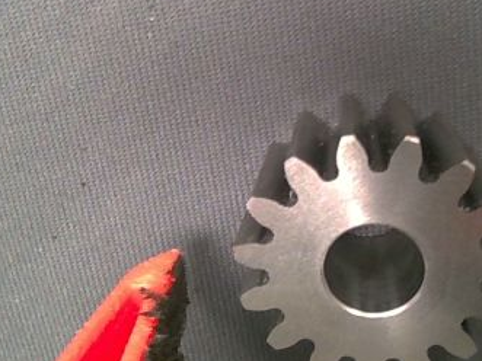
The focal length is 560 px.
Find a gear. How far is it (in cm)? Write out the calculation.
Position in the image: (377, 262)
Edges: (278, 147), (462, 358)
Size in pixels = √((462 − 278)² + (358 − 147)²) = 280 px
Physical size ≈ 4.5 cm
Distance from the camera = focal length × physical size / size in pixels = 560 × 4.5 / 280 = 9.0 cm
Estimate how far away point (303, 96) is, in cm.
10.1
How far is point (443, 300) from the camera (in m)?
0.08
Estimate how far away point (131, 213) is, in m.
0.11
